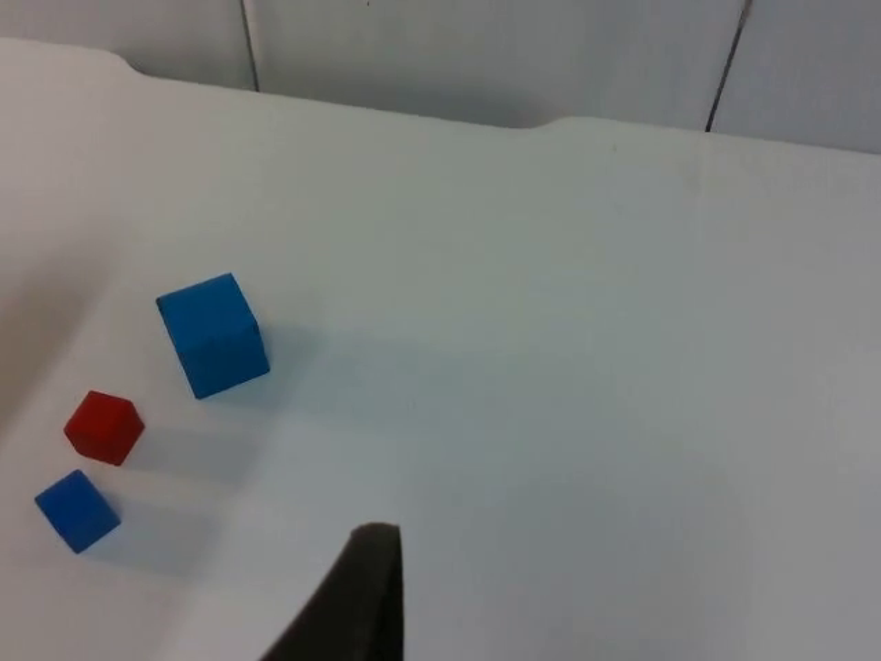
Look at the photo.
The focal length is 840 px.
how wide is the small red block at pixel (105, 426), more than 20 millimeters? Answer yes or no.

Yes

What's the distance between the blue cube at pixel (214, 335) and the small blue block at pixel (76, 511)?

Roughly 123 millimeters

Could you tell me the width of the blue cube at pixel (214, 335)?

Roughly 50 millimeters

